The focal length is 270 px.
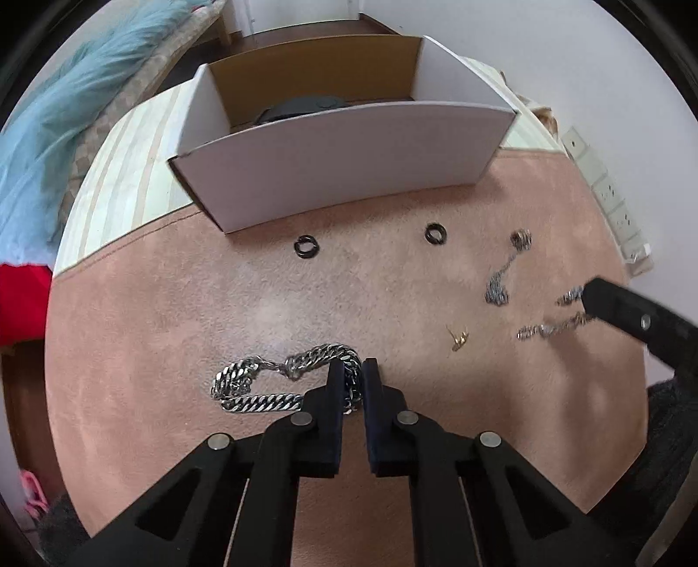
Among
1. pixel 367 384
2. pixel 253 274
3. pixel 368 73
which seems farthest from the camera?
pixel 368 73

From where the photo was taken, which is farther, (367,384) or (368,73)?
(368,73)

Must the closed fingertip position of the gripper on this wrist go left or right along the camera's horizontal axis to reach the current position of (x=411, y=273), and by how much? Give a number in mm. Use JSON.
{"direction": "right", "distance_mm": 34}

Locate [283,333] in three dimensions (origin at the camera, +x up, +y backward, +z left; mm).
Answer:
(-20, -135, 35)

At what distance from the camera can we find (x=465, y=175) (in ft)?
0.52

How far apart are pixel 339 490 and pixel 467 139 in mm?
206

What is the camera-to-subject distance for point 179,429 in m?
0.12

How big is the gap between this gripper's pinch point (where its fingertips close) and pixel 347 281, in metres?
0.04

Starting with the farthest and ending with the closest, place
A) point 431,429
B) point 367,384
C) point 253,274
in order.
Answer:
point 253,274, point 367,384, point 431,429

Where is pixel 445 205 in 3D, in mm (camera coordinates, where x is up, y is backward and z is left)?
(59, -161, -62)

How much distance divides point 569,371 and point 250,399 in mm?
198

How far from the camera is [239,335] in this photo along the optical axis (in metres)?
0.13

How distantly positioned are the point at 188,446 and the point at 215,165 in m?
0.15

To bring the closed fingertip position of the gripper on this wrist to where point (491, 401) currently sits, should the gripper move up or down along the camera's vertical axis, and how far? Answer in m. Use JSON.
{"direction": "down", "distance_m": 0.024}

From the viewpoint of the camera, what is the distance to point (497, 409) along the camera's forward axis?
124 mm

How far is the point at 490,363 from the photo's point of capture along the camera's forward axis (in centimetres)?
13.1

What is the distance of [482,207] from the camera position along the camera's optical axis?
0.16 meters

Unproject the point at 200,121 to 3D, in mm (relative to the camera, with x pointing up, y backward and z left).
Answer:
(108, -121, 93)

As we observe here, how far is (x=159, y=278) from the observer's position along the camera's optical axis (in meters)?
0.14

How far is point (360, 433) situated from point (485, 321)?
0.300 feet

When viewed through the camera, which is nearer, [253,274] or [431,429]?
[431,429]

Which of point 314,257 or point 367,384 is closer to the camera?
point 367,384

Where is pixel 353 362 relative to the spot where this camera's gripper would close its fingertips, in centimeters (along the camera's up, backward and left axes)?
(0.2, 0.4, -0.1)

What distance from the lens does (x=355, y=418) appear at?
4.85 inches

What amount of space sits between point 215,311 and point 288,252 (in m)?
0.05

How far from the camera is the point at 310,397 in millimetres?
93

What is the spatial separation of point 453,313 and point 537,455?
0.11 meters
